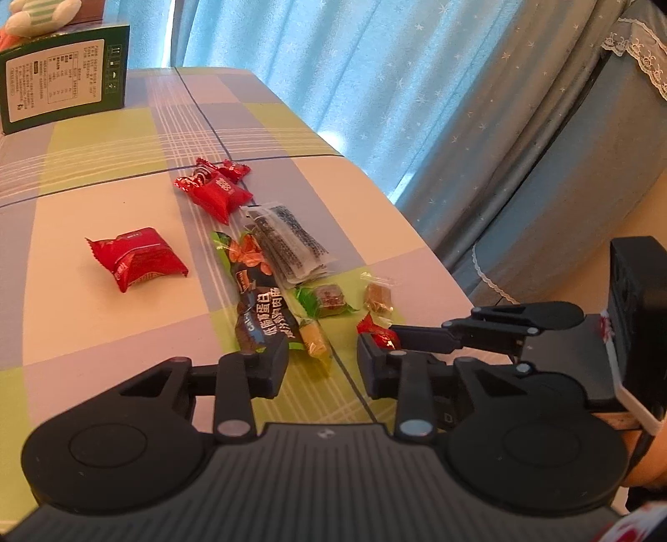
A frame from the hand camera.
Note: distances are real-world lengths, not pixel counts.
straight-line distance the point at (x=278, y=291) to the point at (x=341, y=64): 69.8 centimetres
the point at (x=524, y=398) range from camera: 6.2 centimetres
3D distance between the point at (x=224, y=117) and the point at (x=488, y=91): 89.1 centimetres
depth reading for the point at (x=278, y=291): 21.1 centimetres
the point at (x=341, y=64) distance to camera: 67.1 centimetres
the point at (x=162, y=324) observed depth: 18.7 centimetres
